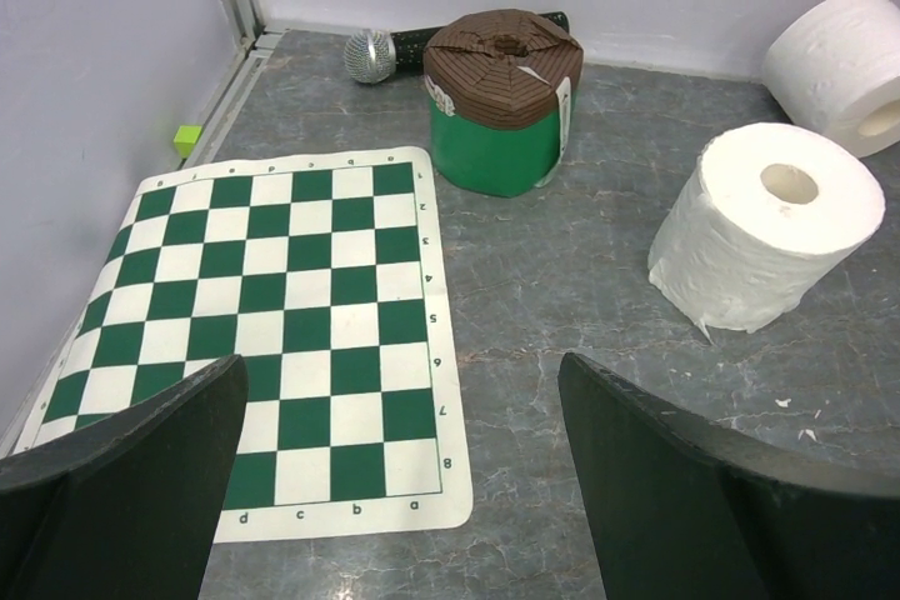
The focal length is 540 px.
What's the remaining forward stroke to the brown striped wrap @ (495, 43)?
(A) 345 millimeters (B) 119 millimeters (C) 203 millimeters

(A) 345 millimeters

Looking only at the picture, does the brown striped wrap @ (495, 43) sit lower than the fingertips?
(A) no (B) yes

(A) no

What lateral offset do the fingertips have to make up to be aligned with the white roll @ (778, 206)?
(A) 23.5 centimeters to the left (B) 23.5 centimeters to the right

(B) 23.5 centimeters to the right

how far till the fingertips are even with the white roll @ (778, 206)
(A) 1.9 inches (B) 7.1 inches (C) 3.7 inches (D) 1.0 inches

(B) 7.1 inches

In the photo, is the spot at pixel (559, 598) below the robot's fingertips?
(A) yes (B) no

(A) yes

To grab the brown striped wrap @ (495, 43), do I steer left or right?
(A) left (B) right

(B) right

